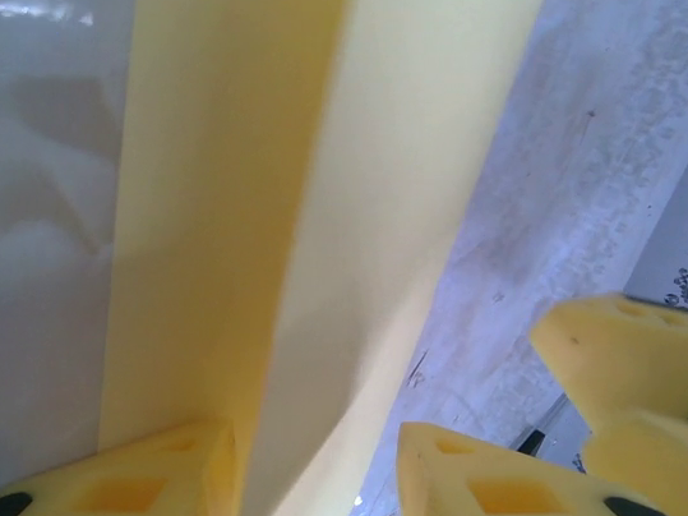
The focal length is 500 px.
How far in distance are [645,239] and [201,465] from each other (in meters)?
0.555

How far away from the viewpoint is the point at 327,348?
110 mm

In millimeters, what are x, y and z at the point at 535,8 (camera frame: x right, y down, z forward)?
(44, -58, 119)

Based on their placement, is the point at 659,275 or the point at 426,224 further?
the point at 659,275

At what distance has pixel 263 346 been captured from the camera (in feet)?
0.298

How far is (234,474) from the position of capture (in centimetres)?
9.4

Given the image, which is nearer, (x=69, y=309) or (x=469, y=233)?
(x=69, y=309)

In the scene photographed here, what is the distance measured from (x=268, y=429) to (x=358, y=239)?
45 millimetres

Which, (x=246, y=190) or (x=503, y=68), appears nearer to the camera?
(x=246, y=190)

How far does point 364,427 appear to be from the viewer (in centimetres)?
14.9

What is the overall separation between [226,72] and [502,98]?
0.279 feet

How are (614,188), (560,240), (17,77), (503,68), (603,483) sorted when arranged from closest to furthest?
(17,77), (603,483), (503,68), (560,240), (614,188)

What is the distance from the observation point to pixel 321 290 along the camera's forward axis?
0.098 meters

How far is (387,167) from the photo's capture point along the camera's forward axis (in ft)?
0.321

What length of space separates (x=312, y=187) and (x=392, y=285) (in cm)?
4.6

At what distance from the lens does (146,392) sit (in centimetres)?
7.5

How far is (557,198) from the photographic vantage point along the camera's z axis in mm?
204

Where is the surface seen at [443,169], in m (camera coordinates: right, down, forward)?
(0.023, -0.020, 0.117)

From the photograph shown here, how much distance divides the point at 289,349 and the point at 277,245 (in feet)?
0.082

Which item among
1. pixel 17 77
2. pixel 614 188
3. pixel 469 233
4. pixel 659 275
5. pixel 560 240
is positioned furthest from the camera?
pixel 659 275

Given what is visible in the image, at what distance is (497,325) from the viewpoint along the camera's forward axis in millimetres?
219

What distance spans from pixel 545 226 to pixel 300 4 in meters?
0.169

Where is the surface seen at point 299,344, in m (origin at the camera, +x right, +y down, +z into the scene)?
(-0.009, 0.017, 0.100)
